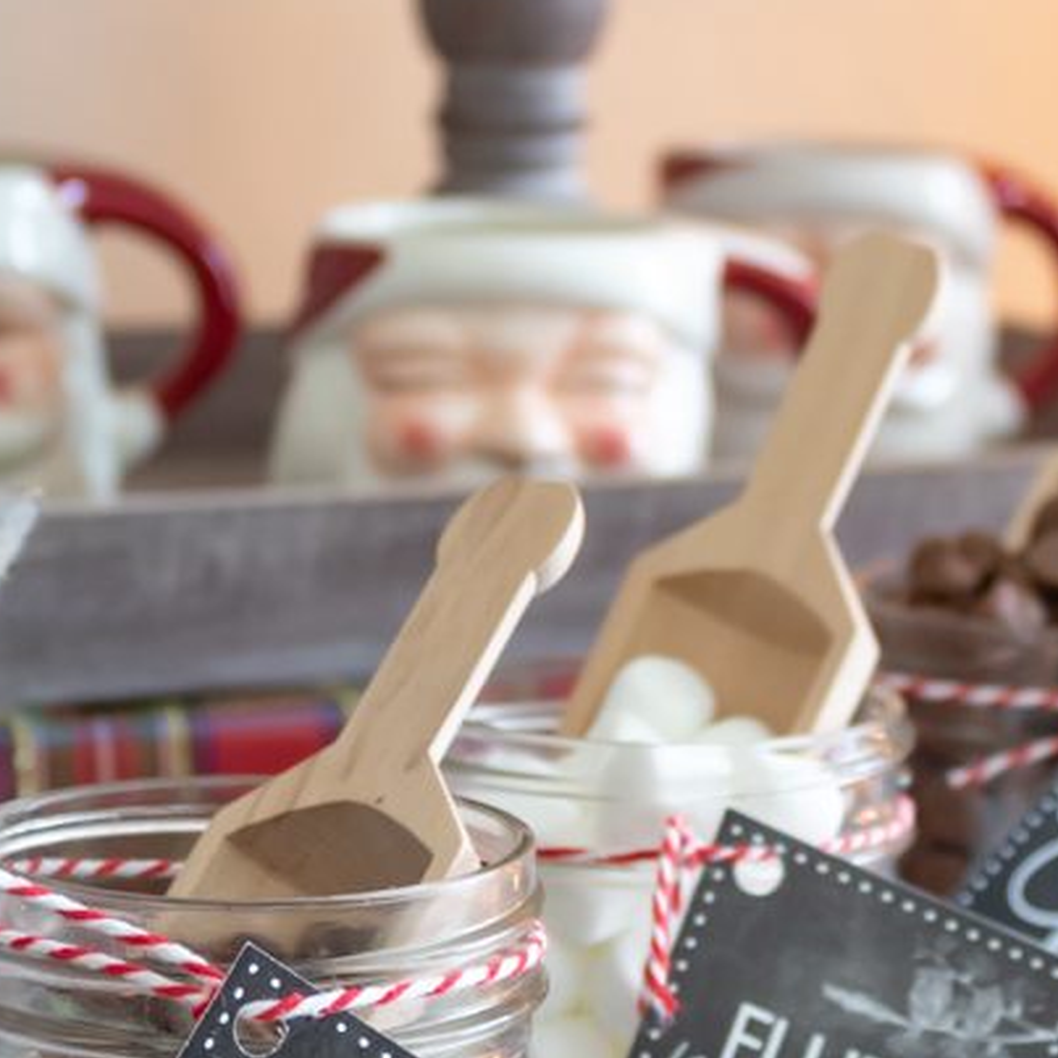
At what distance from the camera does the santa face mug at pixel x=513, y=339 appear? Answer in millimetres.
roughly 869 millimetres
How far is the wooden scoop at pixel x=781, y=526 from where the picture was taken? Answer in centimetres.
roughly 70.7 centimetres
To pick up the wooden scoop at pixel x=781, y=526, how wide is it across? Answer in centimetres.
roughly 3.4 centimetres
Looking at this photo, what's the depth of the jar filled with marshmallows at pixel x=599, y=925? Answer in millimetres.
roughly 684 millimetres
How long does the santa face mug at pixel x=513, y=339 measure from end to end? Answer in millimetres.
roughly 112 millimetres
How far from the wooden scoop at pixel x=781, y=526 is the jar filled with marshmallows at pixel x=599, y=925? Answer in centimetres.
roughly 7.7 centimetres
